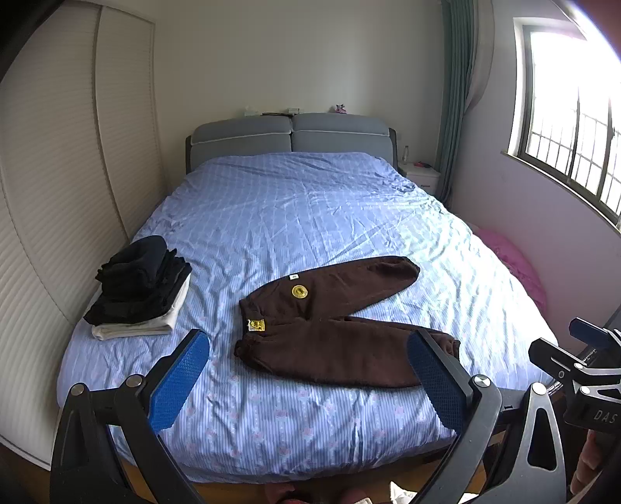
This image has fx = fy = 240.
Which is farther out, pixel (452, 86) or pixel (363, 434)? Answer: Pixel (452, 86)
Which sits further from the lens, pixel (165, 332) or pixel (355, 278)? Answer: Pixel (355, 278)
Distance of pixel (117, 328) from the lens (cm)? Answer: 54.8 cm
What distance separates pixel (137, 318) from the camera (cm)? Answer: 54.6 cm
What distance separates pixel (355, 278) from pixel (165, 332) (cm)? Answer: 59.8 cm
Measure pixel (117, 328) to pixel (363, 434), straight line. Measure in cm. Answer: 74.4 cm
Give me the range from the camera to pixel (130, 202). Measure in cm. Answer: 161.2 cm
